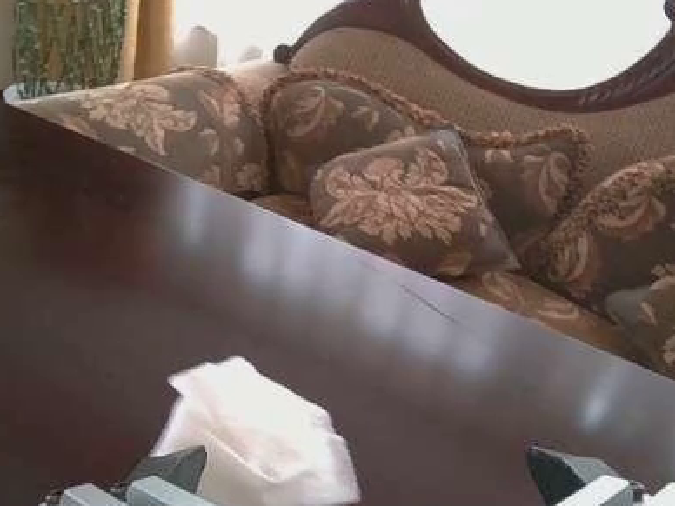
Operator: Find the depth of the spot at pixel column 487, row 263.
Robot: 127 centimetres
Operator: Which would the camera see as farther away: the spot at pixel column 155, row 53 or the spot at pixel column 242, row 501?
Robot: the spot at pixel column 155, row 53
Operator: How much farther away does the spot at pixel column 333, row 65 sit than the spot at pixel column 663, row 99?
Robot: 22 centimetres
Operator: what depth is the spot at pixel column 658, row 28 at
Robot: 146 centimetres
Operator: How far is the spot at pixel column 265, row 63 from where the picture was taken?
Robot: 176 centimetres
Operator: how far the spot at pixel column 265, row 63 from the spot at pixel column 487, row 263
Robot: 84 centimetres
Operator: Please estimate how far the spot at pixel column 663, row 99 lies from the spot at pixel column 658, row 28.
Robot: 15 centimetres
